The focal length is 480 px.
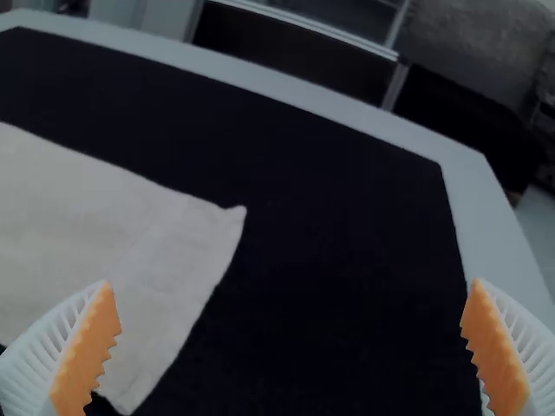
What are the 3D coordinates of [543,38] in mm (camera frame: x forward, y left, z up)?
(3272, -2249, 1549)

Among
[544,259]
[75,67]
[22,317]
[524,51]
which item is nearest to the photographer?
[22,317]

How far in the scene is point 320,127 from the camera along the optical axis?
811mm

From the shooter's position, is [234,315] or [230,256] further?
[230,256]

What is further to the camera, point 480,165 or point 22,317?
point 480,165

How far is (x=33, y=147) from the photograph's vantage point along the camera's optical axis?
478mm

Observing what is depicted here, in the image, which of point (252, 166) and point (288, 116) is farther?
point (288, 116)

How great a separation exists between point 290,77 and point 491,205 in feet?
1.766

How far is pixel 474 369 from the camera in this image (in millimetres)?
408

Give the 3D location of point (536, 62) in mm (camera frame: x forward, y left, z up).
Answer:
(3401, -2197, 1343)

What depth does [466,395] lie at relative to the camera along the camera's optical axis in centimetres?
37.5

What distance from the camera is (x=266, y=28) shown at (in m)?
1.558

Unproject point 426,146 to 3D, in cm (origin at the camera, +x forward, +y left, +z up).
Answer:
(97.4, -30.2, 15.1)

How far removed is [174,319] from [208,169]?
0.823 ft

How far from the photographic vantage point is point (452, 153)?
100.0cm

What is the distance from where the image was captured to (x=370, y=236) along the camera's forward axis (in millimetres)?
557

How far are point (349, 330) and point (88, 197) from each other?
27.8cm

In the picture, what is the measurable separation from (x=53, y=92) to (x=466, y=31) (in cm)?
367.2

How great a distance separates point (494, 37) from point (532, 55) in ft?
1.293

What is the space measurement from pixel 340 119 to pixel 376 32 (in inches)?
114.31

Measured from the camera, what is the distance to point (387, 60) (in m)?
1.513

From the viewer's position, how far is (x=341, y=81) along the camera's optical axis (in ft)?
5.220

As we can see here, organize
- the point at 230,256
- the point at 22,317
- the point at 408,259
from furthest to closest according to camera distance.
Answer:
the point at 408,259 > the point at 230,256 > the point at 22,317
